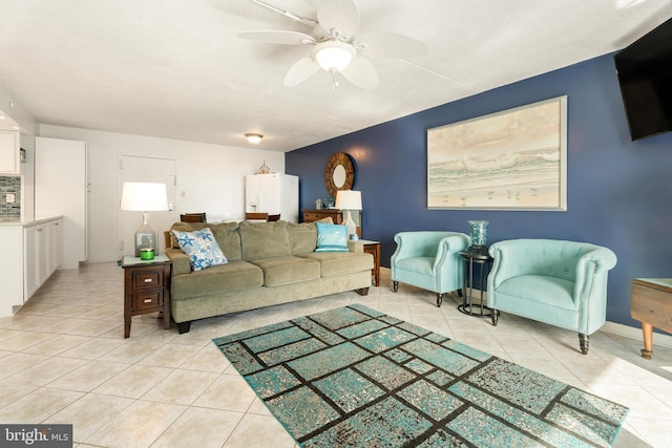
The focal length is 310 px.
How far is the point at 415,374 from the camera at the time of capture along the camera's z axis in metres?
1.97

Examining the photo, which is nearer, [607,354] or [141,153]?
[607,354]

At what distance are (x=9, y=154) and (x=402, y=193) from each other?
5269 mm

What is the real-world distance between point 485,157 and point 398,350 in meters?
2.46

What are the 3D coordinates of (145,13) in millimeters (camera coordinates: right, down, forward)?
(-1291, -1429, 2117)

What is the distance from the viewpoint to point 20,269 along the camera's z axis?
2943 mm

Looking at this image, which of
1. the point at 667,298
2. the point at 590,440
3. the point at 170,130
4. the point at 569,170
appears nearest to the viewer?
the point at 590,440

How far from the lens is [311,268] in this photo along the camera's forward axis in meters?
3.26

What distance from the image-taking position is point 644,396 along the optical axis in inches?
69.9

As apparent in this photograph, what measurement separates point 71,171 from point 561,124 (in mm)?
6658

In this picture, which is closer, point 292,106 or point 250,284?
point 250,284

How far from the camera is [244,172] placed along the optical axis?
7020 mm

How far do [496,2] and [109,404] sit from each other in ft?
10.7

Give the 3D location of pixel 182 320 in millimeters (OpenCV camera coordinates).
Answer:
(-1263, 793, 2566)

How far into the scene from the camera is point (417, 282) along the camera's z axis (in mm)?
3533

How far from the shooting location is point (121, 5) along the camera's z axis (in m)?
2.04

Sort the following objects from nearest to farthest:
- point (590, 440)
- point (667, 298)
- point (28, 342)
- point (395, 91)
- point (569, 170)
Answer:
point (590, 440) → point (667, 298) → point (28, 342) → point (569, 170) → point (395, 91)

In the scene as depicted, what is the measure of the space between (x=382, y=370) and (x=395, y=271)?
73.9 inches

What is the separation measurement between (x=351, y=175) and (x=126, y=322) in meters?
3.95

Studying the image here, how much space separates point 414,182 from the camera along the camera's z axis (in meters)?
4.46

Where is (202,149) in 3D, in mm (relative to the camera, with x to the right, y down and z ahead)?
(-2772, -1544, 6473)

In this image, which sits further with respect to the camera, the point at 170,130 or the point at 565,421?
the point at 170,130

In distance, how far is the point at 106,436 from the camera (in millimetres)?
1420
